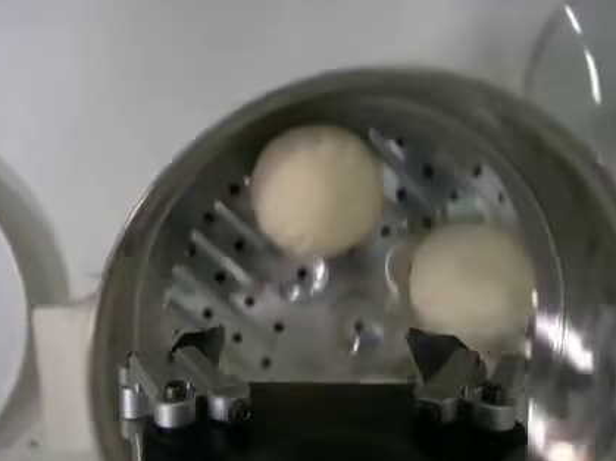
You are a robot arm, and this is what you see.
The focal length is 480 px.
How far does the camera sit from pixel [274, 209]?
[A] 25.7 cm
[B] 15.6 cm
A

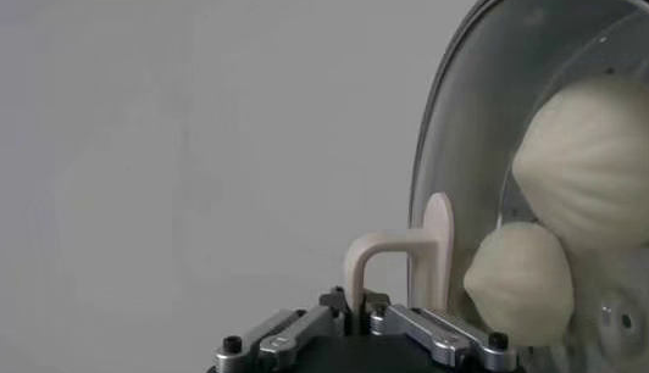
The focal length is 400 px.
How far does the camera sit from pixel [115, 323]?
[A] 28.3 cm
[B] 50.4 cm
B

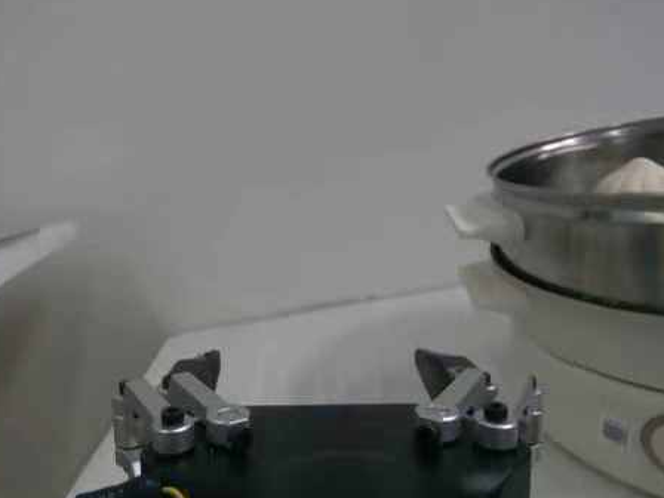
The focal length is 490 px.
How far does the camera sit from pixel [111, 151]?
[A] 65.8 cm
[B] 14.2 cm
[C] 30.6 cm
A

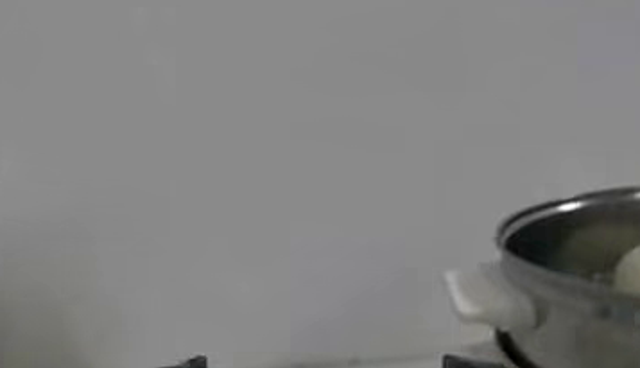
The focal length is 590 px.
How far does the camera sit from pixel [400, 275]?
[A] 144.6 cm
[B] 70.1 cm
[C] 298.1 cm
B

